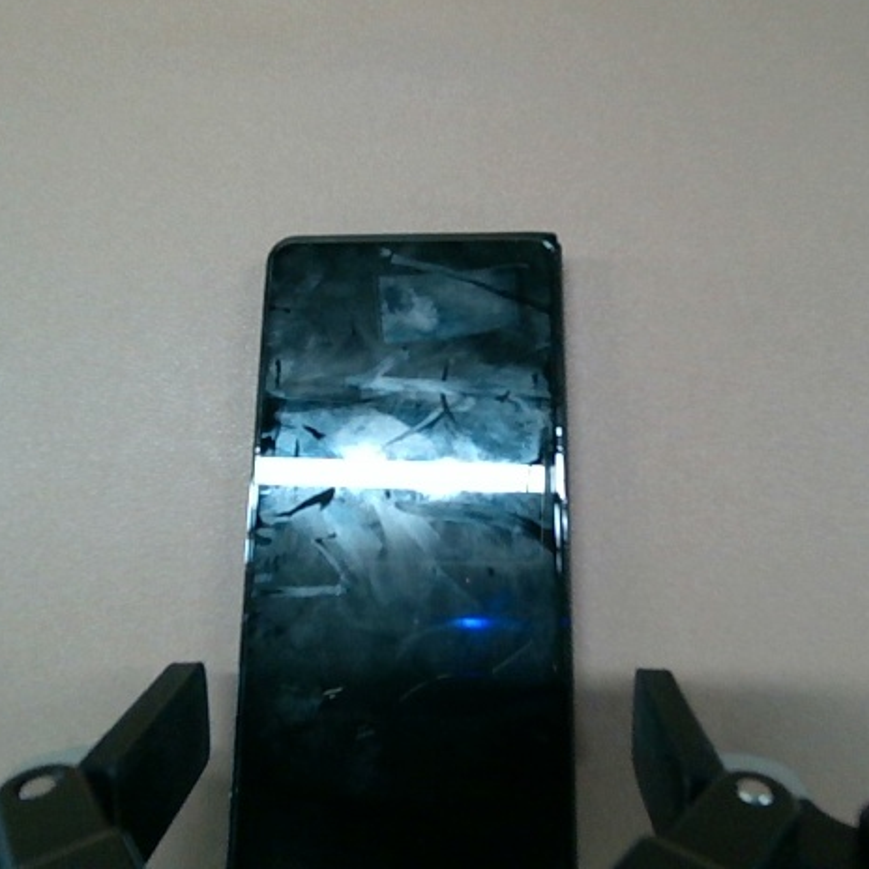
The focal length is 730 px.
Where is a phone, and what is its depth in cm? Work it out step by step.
Location: (405, 692)
Endpoints: (248, 550), (566, 550)
Size in the image = 566 − 248 = 318 px
Real size ≈ 6.9 cm
Depth = focal length × real size / size in the image = 730 × 6.9 / 318 = 15.8 cm
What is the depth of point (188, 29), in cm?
20.2
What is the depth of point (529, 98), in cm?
19.7
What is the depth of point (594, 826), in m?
0.159
